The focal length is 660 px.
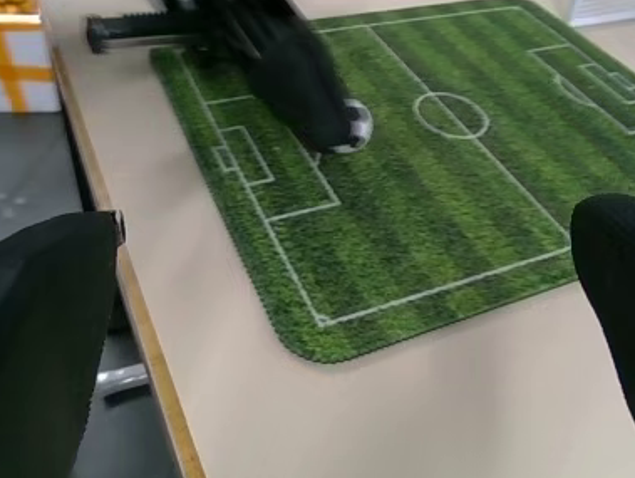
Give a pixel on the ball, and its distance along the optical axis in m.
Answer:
(356, 124), 0.241 m

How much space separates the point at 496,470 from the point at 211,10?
19.4 centimetres

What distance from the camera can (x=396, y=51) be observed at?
33.4cm

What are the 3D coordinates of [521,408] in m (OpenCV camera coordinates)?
(0.059, 0.049, 0.195)

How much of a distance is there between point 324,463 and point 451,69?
21.5cm

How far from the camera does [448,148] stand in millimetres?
278

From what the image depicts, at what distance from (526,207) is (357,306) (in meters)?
0.09

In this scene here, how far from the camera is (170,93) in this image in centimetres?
28.9

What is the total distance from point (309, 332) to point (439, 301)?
0.149 feet

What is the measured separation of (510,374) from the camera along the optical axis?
20.3 cm

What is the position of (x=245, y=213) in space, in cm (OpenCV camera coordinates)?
(-2.6, -1.0, 24.0)

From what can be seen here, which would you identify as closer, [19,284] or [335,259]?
[19,284]

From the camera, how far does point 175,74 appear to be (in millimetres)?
300

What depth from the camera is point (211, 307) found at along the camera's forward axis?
0.695 ft

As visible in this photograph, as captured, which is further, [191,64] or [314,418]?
[191,64]

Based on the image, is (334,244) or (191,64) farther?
(191,64)

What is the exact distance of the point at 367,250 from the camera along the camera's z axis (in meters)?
0.23

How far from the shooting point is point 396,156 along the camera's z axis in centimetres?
27.1
